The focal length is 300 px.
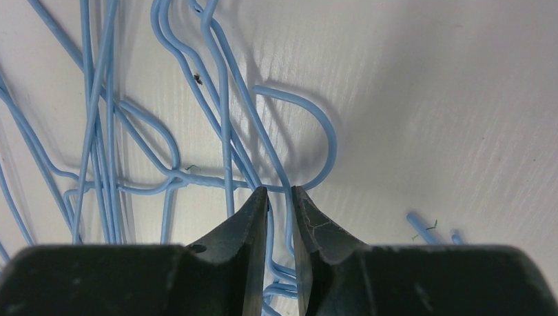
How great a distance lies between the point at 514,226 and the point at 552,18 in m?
0.089

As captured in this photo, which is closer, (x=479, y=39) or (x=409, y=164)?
(x=479, y=39)

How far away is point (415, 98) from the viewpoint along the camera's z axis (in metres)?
0.129

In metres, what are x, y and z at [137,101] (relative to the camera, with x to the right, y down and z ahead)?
(-0.081, -0.033, 0.170)

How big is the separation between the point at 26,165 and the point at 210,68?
178mm

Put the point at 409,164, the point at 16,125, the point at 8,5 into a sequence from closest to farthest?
the point at 409,164
the point at 8,5
the point at 16,125

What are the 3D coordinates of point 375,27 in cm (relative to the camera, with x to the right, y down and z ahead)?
(4.0, -5.4, 12.2)

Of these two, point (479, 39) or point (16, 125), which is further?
point (16, 125)

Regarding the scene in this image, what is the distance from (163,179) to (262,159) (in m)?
0.070

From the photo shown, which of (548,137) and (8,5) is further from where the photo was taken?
(8,5)

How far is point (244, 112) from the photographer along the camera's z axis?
15.4 cm

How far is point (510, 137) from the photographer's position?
12.4 centimetres

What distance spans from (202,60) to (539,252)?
0.616 feet

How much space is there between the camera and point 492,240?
0.472 feet

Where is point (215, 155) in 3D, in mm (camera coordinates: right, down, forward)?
(-36, -1, 169)

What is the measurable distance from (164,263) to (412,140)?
0.128 meters

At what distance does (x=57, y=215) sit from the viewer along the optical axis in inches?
9.28

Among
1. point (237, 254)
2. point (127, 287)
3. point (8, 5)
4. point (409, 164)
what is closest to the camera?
point (127, 287)

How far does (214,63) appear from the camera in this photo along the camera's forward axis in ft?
0.485

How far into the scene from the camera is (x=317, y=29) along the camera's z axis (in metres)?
0.129

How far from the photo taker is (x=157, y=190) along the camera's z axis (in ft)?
0.630

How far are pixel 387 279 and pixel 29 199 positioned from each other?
295mm

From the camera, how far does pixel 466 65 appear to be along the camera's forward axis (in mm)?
118
